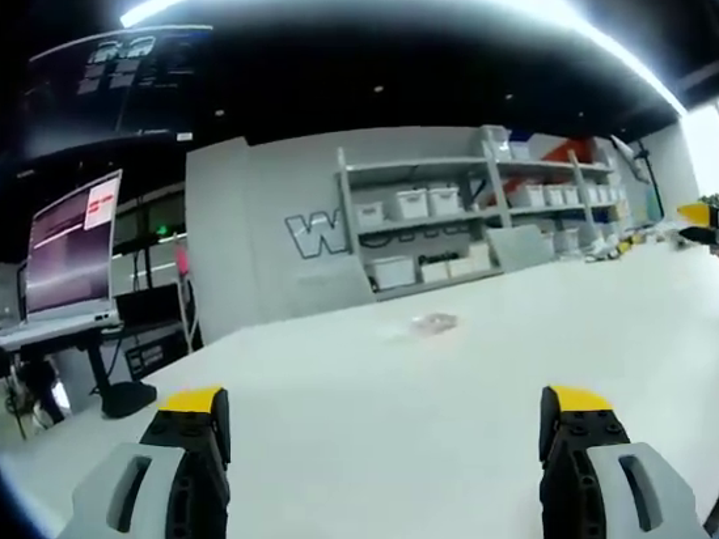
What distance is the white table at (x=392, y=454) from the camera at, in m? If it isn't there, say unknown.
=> 0.18 m
